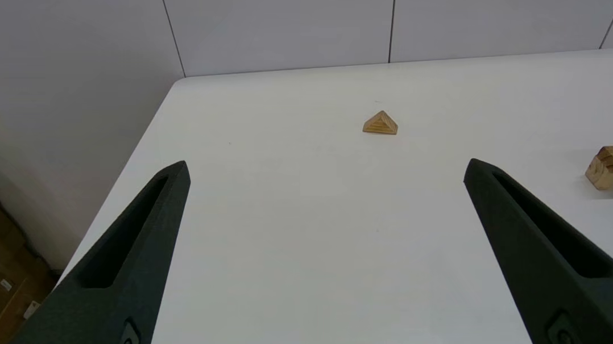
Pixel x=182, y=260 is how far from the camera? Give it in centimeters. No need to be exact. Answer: 37 centimeters
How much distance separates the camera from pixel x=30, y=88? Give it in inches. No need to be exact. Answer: 29 inches
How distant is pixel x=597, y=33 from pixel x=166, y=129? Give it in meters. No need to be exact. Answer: 0.80 meters
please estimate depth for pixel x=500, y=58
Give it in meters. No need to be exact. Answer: 0.71 meters
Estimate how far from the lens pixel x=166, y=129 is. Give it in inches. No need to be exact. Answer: 23 inches
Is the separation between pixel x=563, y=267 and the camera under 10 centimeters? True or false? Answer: true
